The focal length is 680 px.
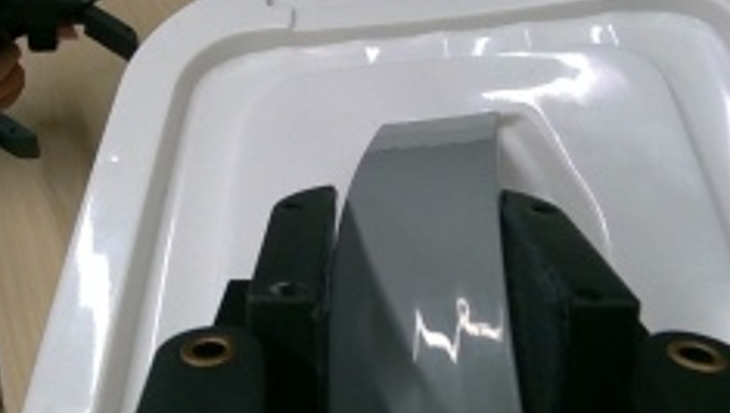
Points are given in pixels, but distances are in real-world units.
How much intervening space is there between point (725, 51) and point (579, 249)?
112 millimetres

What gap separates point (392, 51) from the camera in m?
0.18

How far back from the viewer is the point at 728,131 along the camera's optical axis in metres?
0.15

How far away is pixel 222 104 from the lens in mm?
174

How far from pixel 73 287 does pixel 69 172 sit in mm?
378

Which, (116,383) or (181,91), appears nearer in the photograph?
(116,383)

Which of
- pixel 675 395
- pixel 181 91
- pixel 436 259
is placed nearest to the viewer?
pixel 675 395

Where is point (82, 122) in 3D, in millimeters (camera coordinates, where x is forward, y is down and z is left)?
(505, -64, 215)

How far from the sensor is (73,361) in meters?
0.12

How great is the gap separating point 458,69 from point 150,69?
0.261ft

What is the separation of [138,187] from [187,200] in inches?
0.55

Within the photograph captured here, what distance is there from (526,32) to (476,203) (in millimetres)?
98

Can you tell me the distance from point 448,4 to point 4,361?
345 millimetres

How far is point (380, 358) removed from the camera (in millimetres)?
81

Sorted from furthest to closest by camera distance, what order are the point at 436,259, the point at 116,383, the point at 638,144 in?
the point at 638,144 > the point at 116,383 > the point at 436,259

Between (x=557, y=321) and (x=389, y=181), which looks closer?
(x=557, y=321)

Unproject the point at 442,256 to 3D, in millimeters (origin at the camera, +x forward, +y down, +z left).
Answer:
(87, 6, -10)

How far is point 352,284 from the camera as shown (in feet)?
0.28

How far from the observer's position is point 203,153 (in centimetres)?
16.7

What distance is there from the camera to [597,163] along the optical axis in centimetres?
14.9

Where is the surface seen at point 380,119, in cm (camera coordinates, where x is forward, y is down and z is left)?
(16.7, -2.2, -0.4)

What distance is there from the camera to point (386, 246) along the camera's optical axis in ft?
0.29

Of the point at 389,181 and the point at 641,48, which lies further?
the point at 641,48
